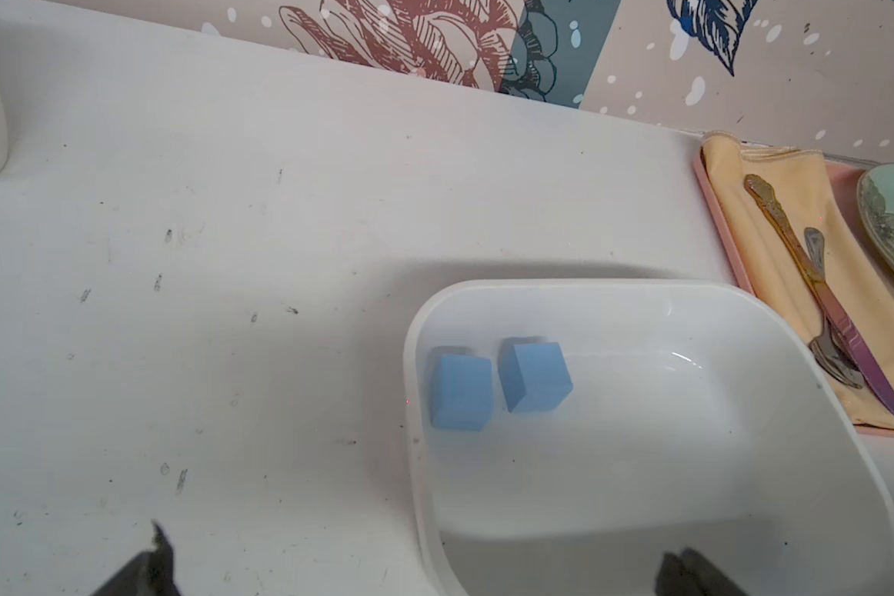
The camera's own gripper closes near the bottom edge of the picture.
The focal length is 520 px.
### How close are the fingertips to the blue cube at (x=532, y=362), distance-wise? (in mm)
221 millimeters, roughly.

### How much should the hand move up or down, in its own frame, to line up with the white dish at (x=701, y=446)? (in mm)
Move 150 millimeters down.

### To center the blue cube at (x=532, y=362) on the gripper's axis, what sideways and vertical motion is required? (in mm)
Move the gripper 70 millimeters right and 90 millimeters down.

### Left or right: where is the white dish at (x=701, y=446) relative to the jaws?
Right, I think.

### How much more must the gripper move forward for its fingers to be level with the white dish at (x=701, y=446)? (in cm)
Estimated 18.8 centimeters.

